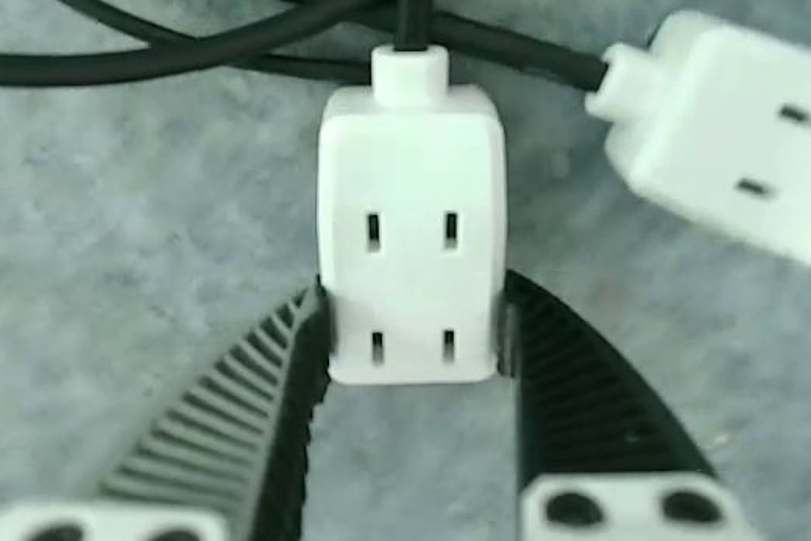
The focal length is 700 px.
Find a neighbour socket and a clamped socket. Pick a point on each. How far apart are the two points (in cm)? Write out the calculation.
Neighbour socket: pixel (774, 164), depth ~ 9.7 cm
Clamped socket: pixel (407, 234), depth ~ 9.6 cm
Gap across the image ~ 5.1 cm
Depth gap = 9.7 - 9.6 = 0.1 cm
Total distance = sqrt(gap across the image**2 + depth gap**2) = sqrt(5.1**2 + 0.1**2) = 5.1 cm
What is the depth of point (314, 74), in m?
0.108
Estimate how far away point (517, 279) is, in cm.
11.3
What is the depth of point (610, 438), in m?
0.082
